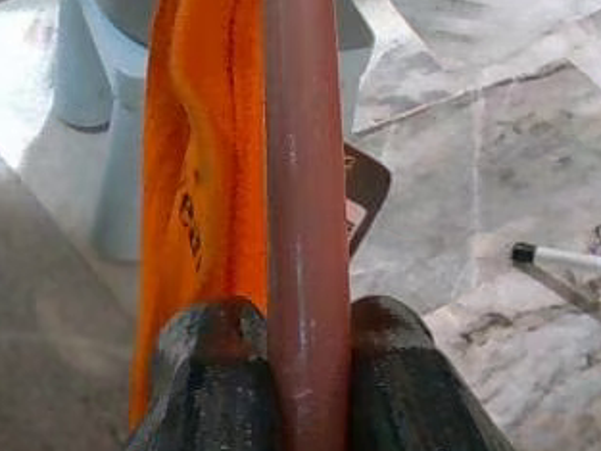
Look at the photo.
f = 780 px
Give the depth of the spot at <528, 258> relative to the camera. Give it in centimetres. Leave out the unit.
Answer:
105.4
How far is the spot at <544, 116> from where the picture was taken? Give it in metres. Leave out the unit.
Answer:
1.251
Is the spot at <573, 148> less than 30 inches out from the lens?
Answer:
Nope
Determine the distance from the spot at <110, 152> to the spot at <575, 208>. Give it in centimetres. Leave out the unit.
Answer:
67.3
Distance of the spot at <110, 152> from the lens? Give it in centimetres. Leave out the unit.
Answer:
84.3
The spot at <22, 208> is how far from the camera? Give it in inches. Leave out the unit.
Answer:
37.5
